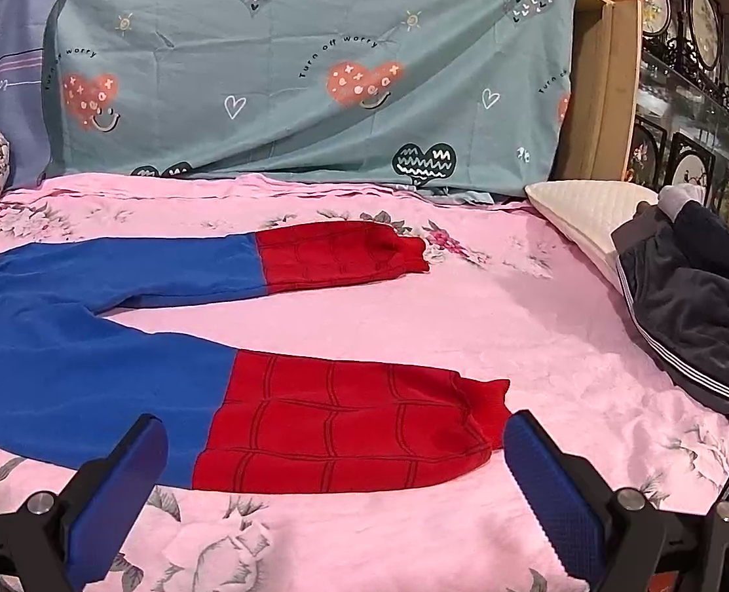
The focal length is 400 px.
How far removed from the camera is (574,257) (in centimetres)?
74.2

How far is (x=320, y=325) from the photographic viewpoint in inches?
15.97

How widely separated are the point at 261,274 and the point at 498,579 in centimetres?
40.6

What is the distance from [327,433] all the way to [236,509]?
0.083 metres

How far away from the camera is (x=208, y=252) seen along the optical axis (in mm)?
503

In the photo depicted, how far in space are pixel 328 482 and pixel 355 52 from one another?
2.614ft

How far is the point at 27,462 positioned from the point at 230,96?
0.753 m

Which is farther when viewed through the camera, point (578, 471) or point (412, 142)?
point (412, 142)

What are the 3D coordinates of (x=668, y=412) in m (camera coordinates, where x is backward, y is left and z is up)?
(-0.313, -0.315, -0.116)

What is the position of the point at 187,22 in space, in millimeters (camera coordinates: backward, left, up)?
(-620, 347, 560)

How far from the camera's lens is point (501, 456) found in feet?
0.850

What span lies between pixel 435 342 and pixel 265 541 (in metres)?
0.270

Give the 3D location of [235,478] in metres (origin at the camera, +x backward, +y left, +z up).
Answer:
(-0.213, 0.076, -0.109)

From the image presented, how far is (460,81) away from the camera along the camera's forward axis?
79.0 centimetres

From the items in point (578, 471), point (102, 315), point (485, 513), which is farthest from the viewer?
point (102, 315)

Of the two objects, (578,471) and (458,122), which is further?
(458,122)

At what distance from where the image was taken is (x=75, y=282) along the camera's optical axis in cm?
38.7

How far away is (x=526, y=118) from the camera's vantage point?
859 mm

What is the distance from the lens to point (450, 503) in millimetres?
220

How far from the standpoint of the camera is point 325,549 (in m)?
0.183

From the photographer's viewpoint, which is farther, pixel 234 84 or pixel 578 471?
pixel 234 84

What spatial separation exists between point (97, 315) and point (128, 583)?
276 mm

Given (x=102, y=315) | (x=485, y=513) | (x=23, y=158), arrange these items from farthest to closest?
(x=23, y=158)
(x=102, y=315)
(x=485, y=513)
